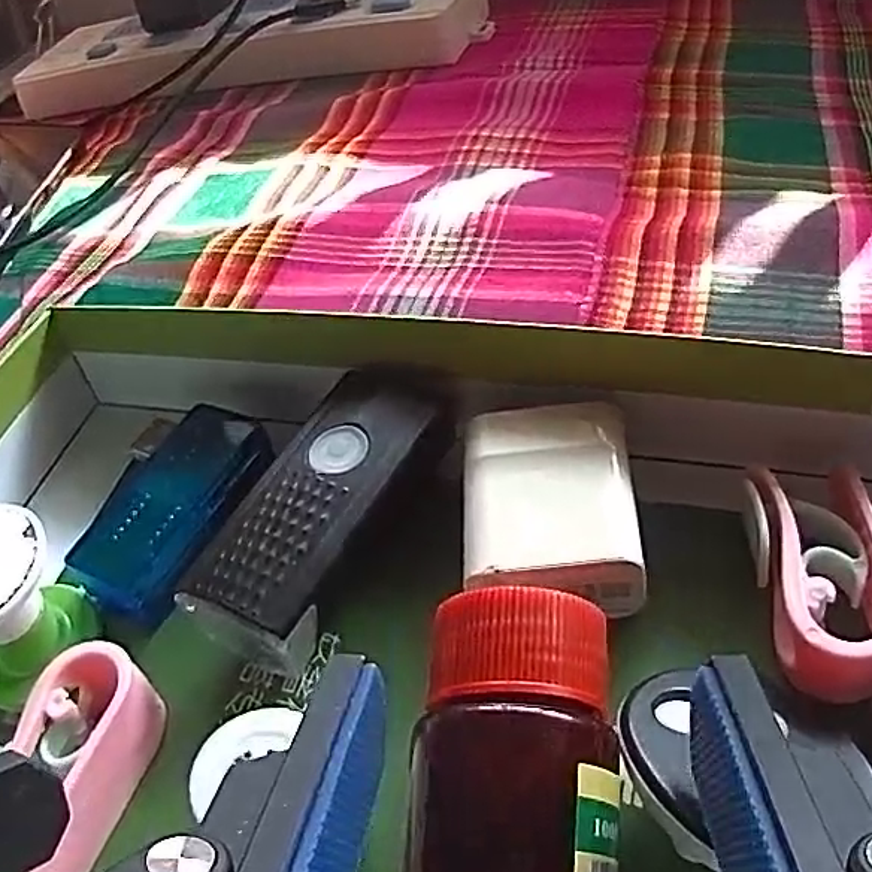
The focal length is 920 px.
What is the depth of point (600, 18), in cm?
40.2
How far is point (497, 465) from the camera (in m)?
0.178
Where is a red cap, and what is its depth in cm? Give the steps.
Pixel: (497, 638)
Opposite edges: (432, 644), (607, 650)
Size in the image = √((607 - 432)² + (650 - 644)²) = 175 px
Physical size ≈ 2.6 cm
Distance from the camera = focal length × physical size / size in the image = 920 × 2.6 / 175 = 13.7 cm
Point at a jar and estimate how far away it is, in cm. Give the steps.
Pixel: (514, 745)
Opposite edges: (410, 771), (620, 787)
Size in the image = √((620 - 410)² + (787 - 771)²) = 211 px
Physical size ≈ 3.0 cm
Distance from the camera = focal length × physical size / size in the image = 920 × 3.0 / 211 = 13.1 cm
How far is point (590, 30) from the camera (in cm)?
39.5
